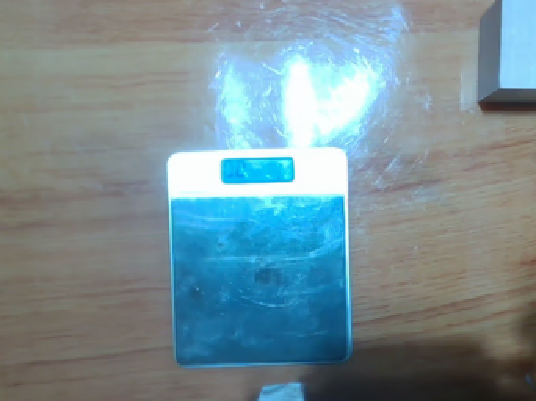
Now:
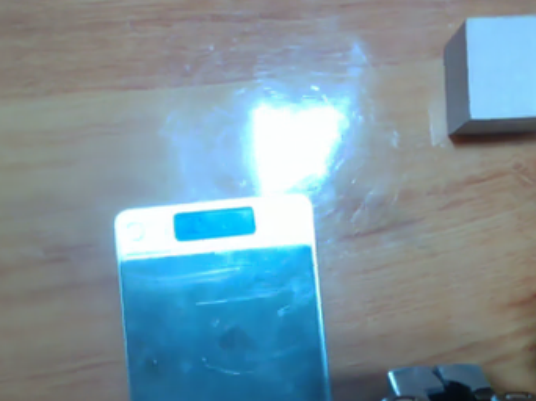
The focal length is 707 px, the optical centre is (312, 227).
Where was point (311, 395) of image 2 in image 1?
[334, 330]
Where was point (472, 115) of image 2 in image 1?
[501, 84]
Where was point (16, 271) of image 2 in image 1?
[75, 201]
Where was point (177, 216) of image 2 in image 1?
[224, 161]
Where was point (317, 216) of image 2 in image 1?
[351, 170]
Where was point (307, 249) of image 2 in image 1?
[340, 199]
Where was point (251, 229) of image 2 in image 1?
[290, 177]
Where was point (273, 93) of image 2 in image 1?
[317, 52]
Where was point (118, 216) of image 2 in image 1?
[170, 158]
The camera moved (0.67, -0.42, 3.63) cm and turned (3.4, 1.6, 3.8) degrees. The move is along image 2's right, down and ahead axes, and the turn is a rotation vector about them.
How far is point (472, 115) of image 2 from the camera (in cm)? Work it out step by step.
Match in image 1: (501, 84)
Lens distortion: small
With the camera's turn undone = (501, 84) rotated by (-3.4, -1.6, -3.8) degrees = (470, 117)
Parallax in x = 470 - 472 = -2 px, too small to triangulate
Depth ≈ 34.4 cm
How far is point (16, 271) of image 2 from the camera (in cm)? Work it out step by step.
Match in image 1: (75, 201)
Lens distortion: small
With the camera's turn undone = (75, 201) rotated by (-3.4, -1.6, -3.8) degrees = (53, 259)
Parallax in x = 53 - 16 = 37 px
Pixels from centre = 53 - 312 = -259 px
Depth = (focal length * move right - pixels from centre * move ahead) / parallax = (707 * 0.67 - (-259) * 3.63) / 37 = (473.69 - (-940.17)) / 37 = 1413.86 / 37 = 38.2 cm
